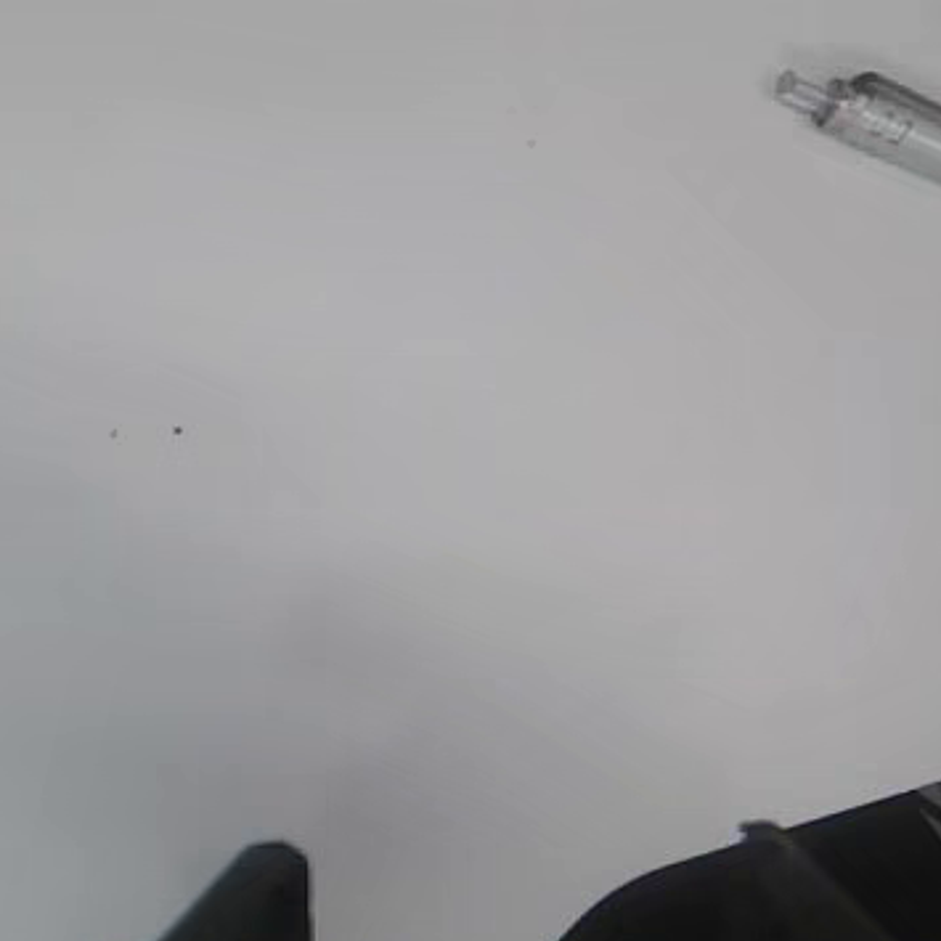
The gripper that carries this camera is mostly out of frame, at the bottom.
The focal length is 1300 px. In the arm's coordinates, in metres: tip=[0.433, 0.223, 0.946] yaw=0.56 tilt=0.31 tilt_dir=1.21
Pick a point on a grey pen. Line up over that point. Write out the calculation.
Grey pen: pixel (870, 112)
Going straight down, the gripper lands at: (313, 594)
Error right in the image ≈ 0.125 m
Error up in the image ≈ 0.106 m
Image right, in the arm's axes = (cos(yaw), sin(yaw)) = (cos(0.56), sin(0.56)) = (0.847, 0.531)
Image up, in the arm's axes = (-sin(yaw), cos(yaw)) = (-0.531, 0.847)
Move = error right × image right + error up × image up = 0.125 × (0.847, 0.531) + 0.106 × (-0.531, 0.847) = (0.050, 0.156) m
Target = tip + move = (0.433, 0.223) + (0.050, 0.156) = (0.483, 0.379) m
Distance to move = √(0.050² + 0.156²) = 0.164 m
Already lined up (within 0.02 m)? 0.164 ≥ 0.02, so no
